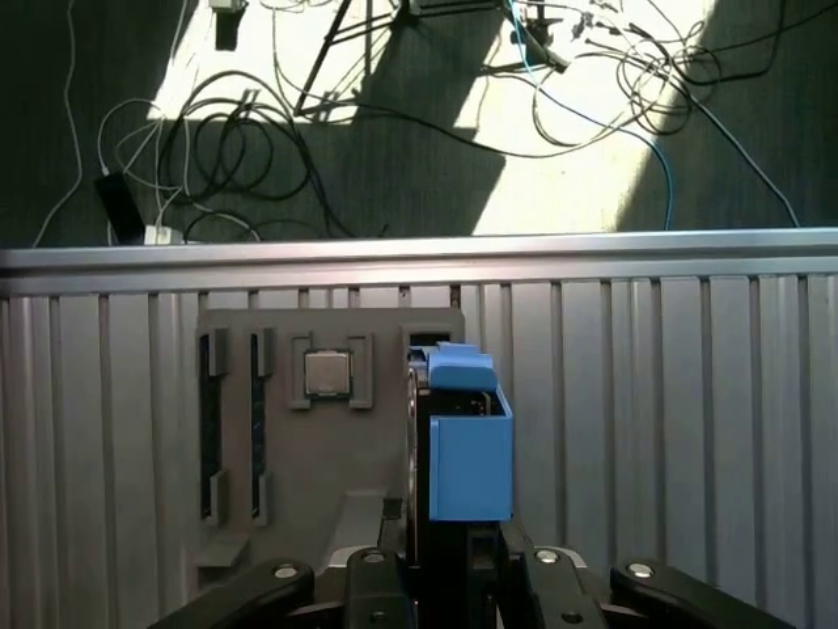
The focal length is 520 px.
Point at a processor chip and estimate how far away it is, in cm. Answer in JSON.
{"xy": [329, 375], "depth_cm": 39.0}
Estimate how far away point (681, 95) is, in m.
1.237
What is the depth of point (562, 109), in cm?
123.9
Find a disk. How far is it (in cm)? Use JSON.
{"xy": [470, 459], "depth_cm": 11.4}
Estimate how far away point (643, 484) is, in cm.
41.2
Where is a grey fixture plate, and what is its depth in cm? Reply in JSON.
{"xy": [343, 452], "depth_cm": 40.2}
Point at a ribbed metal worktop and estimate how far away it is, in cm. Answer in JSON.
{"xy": [655, 434], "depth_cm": 41.2}
